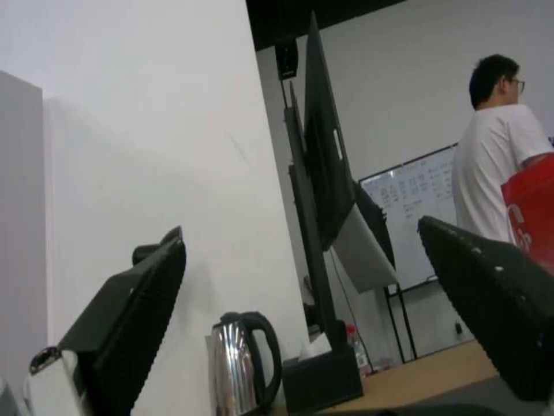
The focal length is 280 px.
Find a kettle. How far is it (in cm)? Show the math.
Pixel: (239, 390)
Opposite edges: (211, 364), (281, 363)
Span in pixels = sqrt((281 - 211)^2 + (364 - 363)^2) = 70 px
True span ≈ 20.7 cm
Depth = focal length * true span / span in pixels = 280 * 20.7 / 70 = 82.8 cm
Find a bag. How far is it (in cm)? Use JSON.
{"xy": [528, 192], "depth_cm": 48.1}
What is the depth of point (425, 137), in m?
2.978
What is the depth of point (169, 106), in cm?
110.7
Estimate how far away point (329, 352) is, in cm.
80.9
